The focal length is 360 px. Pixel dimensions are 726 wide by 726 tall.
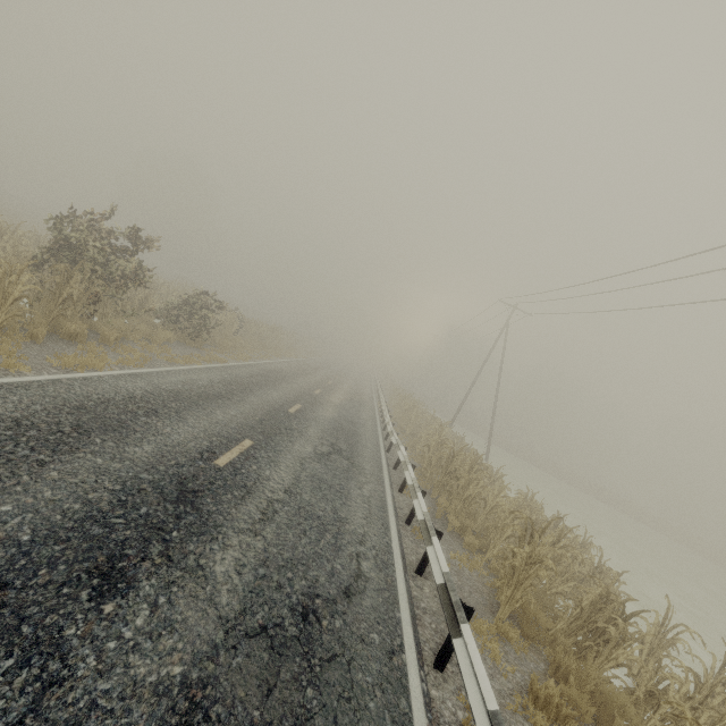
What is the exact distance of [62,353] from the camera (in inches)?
331

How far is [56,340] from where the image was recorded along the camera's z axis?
908 centimetres

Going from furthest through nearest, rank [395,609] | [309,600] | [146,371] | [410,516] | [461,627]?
1. [146,371]
2. [410,516]
3. [395,609]
4. [309,600]
5. [461,627]

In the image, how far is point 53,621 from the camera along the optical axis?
110 inches

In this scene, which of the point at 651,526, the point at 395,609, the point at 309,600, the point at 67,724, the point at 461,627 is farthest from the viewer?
the point at 651,526

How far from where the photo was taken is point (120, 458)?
521cm

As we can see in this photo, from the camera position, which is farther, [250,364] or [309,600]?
[250,364]

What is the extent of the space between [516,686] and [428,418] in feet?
58.7

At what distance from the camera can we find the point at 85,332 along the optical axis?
1004 centimetres

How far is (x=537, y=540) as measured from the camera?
6695 millimetres

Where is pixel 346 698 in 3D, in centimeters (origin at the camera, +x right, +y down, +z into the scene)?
(-16, 319, 345)

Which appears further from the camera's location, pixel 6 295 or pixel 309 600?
pixel 6 295

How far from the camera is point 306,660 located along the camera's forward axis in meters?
3.60

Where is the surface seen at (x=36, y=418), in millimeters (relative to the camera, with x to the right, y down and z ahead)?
(-4727, 797, 5262)

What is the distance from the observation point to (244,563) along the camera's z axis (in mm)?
4418

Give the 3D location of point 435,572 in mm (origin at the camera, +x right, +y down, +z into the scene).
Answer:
(1072, 3115, 5402)

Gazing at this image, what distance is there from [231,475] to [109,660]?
140 inches

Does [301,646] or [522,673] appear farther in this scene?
[522,673]
